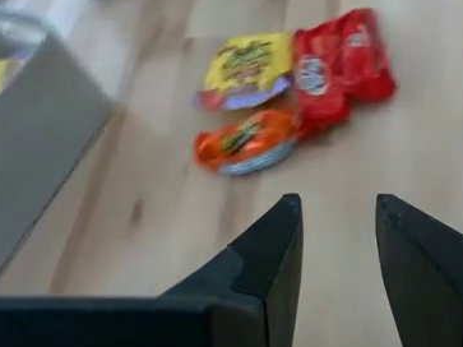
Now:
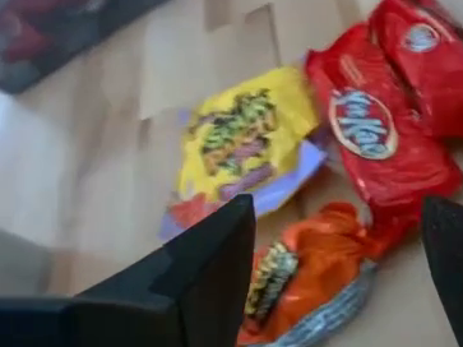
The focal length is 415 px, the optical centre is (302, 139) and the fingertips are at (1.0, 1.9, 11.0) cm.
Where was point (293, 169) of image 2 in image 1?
[270, 88]
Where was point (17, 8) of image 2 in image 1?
out of view
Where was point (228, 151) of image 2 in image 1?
[238, 70]
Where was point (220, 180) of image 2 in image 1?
[229, 84]
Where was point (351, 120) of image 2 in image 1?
[307, 72]
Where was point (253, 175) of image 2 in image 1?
[248, 86]
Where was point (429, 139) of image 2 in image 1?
[342, 92]
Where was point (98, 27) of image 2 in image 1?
out of view
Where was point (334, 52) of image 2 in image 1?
[313, 33]
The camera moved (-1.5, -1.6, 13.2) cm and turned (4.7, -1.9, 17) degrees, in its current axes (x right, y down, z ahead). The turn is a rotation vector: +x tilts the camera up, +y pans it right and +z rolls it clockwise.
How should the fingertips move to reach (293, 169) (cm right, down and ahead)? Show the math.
In image 1: (270, 88)
Lens distortion: small
Corrected for the turn = (270, 88) rotated by (-4.7, 1.9, -17) degrees = (275, 131)
Shift in y = 131 - 169 = -38 px
Pixels from centre = 131 - 139 = -8 px
Depth = (focal length * move down - pixels from centre * move ahead) / shift = (415 * (-1.6) - (-8) * 13.2) / (-38) = (-664 - (-105.6)) / (-38) = -558.4 / (-38) = 14.7 cm
Right of the camera = (x - centre x) * depth / focal length = (293 - 302) * 14.7 / 415 = -0.3 cm
Down from the camera = (y - centre y) * depth / focal length = (169 - 139) * 14.7 / 415 = 1.1 cm
Offset = (right, down, depth) - fingertips = (-0.3, 1.1, 14.7) - (1.0, 1.9, 11.0) = (-1.3, -0.8, 3.7) cm
Between the fingers? no
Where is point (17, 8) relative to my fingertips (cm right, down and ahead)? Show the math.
In image 1: out of view, so can't triangulate
Depth: about 25.1 cm
Right of the camera: about -17.5 cm
Down from the camera: about -8.0 cm
Offset = (right, down, depth) - fingertips = (-17.5, -8.0, 25.1) - (1.0, 1.9, 11.0) = (-18.5, -9.9, 14.1) cm
Between the fingers? no
